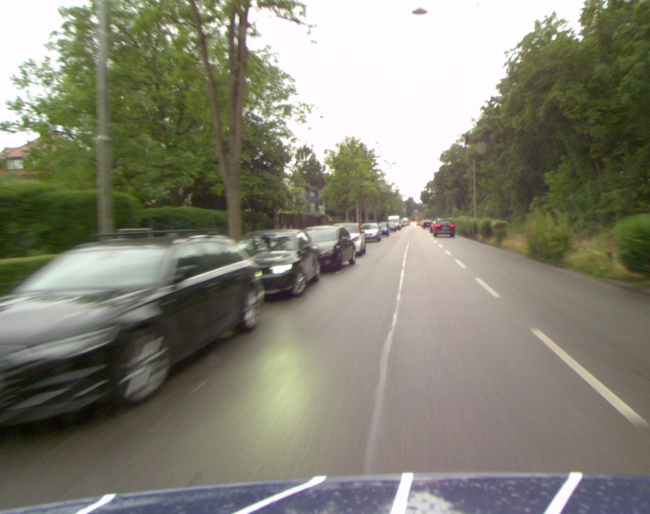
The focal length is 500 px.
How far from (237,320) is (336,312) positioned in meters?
2.77

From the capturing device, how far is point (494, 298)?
962cm

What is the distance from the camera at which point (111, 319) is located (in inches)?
191

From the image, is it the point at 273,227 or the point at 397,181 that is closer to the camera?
the point at 273,227

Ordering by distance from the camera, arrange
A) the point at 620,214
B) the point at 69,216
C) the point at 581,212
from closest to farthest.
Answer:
the point at 69,216
the point at 620,214
the point at 581,212

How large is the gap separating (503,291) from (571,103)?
71.1ft

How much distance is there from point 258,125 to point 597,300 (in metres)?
22.9

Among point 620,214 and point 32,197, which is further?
point 620,214

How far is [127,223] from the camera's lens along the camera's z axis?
1741 centimetres

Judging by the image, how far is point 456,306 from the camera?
30.0ft

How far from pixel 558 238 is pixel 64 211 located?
49.7 ft

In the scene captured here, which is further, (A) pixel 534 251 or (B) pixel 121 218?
(A) pixel 534 251

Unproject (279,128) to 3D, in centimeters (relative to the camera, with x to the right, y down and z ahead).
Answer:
(-233, -739, 2912)

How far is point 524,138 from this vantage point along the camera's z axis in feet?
146

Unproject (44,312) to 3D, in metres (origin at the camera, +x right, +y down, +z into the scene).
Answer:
(-2.75, 0.54, 5.68)

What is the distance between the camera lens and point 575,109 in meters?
26.6

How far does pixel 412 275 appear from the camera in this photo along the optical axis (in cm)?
1422

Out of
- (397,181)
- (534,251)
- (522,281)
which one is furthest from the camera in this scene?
(397,181)

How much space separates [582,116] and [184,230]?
25055 millimetres

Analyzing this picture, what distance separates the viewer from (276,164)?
106ft

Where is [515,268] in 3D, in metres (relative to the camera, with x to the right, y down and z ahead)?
(6.17, 0.39, 15.11)

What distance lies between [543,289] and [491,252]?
12.3 metres

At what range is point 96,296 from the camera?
6102mm
